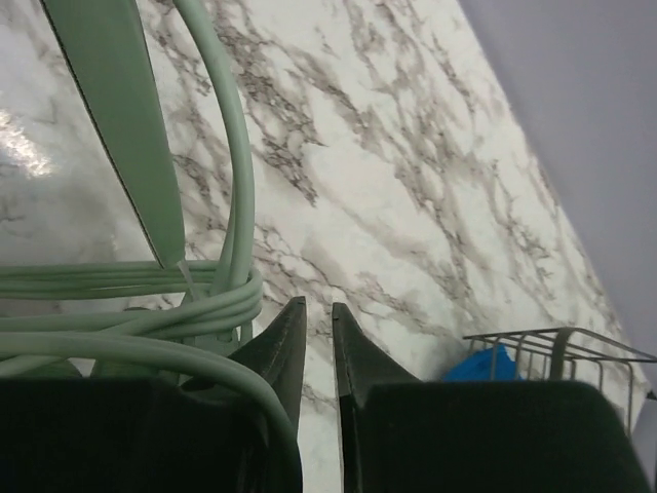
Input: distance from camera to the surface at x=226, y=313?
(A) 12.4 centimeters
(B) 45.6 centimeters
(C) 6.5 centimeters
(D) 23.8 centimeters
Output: A
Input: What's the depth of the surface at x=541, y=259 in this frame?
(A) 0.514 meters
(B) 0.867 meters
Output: A
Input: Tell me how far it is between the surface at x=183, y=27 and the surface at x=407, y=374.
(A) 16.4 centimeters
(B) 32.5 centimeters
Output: B
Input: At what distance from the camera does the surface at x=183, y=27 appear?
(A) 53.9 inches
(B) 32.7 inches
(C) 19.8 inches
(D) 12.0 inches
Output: D
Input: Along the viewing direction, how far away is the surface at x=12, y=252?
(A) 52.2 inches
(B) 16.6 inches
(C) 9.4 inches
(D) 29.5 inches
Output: C
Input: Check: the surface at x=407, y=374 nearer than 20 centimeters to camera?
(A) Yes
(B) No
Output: A
